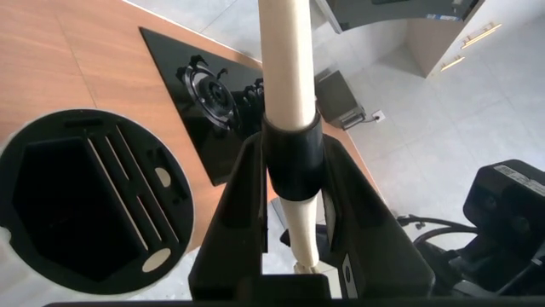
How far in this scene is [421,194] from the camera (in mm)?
1973

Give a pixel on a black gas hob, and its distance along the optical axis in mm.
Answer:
[213, 94], 745 mm

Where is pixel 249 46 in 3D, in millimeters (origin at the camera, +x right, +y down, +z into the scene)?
(-88, -432, 1097)

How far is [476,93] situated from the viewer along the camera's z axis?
1.830m

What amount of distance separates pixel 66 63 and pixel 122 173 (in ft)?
1.198

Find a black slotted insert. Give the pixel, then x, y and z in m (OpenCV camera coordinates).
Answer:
(162, 158), at (-0.099, 0.002, 0.252)

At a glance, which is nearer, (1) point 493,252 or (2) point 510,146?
(1) point 493,252

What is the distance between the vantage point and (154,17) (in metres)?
0.734

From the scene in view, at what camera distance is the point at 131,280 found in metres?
0.183

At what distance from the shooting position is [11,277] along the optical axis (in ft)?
0.446

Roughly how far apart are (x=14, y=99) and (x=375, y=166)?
2059 mm

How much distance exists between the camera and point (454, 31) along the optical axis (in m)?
1.164

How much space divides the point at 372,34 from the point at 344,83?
315 mm

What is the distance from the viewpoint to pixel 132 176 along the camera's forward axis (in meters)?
0.219

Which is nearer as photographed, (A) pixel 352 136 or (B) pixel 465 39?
(B) pixel 465 39

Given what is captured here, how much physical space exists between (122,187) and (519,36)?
2370mm

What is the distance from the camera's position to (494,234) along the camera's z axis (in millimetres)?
202

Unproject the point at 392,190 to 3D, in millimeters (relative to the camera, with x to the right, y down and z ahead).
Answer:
(903, 260, 2038)

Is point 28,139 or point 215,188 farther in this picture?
point 215,188
